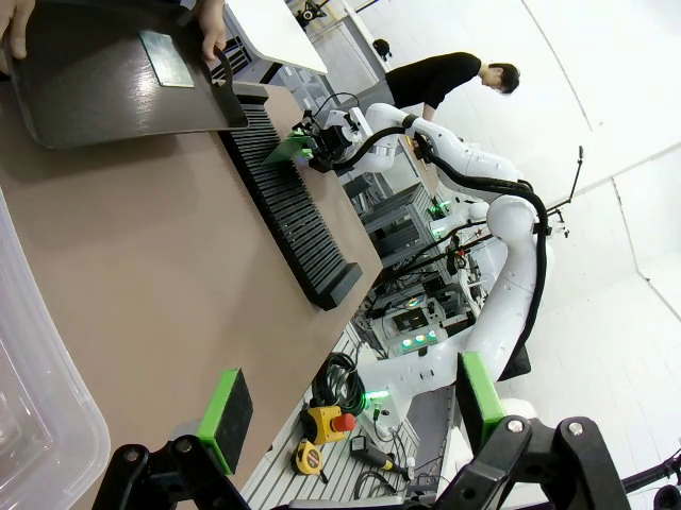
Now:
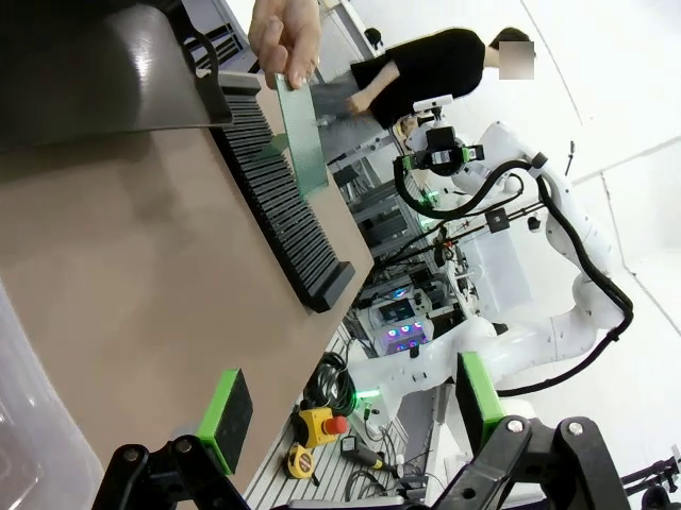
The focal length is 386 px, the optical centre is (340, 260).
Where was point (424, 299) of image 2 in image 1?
[437, 307]
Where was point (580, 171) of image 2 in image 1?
[590, 177]
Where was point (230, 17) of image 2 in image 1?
[238, 31]
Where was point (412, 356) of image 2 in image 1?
[420, 356]
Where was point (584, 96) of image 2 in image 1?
[592, 101]
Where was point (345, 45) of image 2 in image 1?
[354, 56]
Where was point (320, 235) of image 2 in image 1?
[328, 237]
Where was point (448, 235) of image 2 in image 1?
[460, 244]
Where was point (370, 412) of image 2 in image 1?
[380, 413]
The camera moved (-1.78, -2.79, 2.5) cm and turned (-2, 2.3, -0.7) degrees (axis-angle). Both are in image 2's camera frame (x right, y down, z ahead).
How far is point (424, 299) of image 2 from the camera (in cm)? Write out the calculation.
In image 1: (437, 307)
Lens distortion: small
Corrected for the turn = (437, 307) rotated by (2, -2.3, 0.7) degrees = (420, 294)
Shift in y = 294 - 299 = -5 px, too small to triangulate
Depth ≈ 284.1 cm
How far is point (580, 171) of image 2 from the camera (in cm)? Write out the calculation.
In image 1: (590, 177)
Lens distortion: too large to triangulate
Depth ≈ 358.7 cm
